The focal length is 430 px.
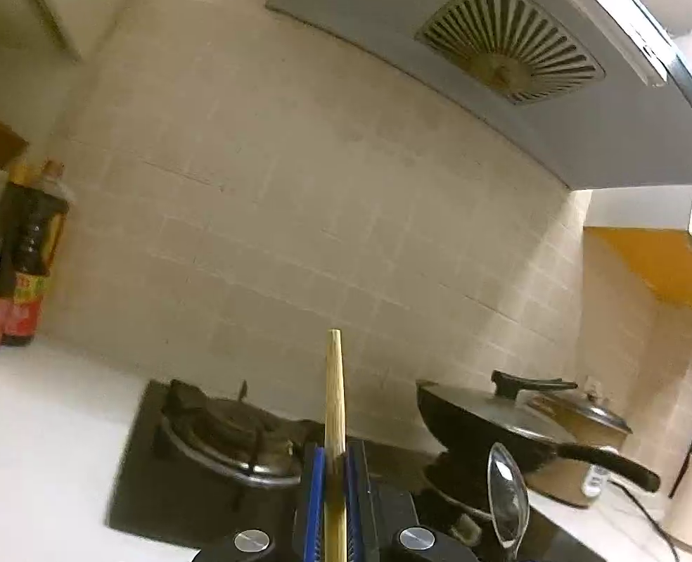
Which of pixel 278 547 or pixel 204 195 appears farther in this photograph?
pixel 204 195

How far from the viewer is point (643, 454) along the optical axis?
1.104 meters

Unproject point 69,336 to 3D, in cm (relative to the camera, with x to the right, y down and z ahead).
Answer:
(-51.1, 8.5, 68.2)

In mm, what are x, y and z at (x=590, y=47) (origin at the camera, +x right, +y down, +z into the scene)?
(401, -408, 564)

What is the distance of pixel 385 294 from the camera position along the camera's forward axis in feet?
2.933

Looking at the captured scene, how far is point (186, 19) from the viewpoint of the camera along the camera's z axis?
2.354 feet

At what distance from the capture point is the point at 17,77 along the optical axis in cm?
58.5

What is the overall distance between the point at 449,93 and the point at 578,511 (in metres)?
0.985

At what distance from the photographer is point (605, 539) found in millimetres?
634

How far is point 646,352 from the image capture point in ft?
4.105

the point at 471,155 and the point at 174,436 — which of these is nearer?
the point at 174,436

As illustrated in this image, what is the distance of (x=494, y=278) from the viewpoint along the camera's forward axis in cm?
98.8

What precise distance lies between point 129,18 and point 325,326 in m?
0.764

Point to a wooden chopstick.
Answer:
(335,390)

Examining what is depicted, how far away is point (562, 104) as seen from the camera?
2.493ft

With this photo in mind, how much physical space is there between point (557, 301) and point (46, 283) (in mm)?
1157

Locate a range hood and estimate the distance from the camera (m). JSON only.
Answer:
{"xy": [478, 39], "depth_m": 0.682}

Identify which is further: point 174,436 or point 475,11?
point 475,11

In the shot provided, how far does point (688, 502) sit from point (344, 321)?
98.8 cm
